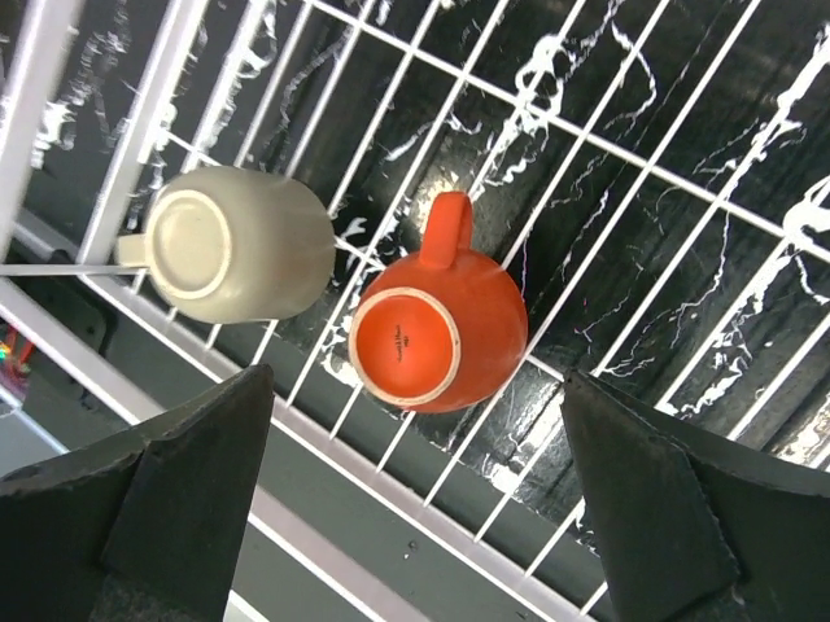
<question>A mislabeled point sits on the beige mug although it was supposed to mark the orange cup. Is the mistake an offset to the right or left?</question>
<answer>left</answer>
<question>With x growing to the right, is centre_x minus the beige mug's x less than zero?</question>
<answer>no</answer>
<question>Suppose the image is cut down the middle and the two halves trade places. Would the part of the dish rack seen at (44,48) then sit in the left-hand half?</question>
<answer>no</answer>
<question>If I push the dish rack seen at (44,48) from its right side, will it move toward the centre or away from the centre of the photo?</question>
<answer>away from the centre</answer>
